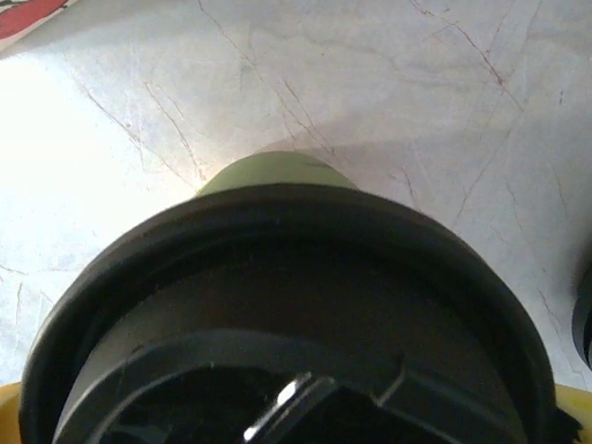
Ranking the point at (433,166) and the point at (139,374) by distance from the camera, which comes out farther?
the point at (433,166)
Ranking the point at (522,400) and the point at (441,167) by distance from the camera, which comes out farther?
the point at (441,167)
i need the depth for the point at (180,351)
around 2.6 inches
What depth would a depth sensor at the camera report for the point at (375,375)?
around 2.5 inches
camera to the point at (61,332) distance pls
around 3.1 inches
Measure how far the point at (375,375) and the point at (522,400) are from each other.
around 1.4 inches
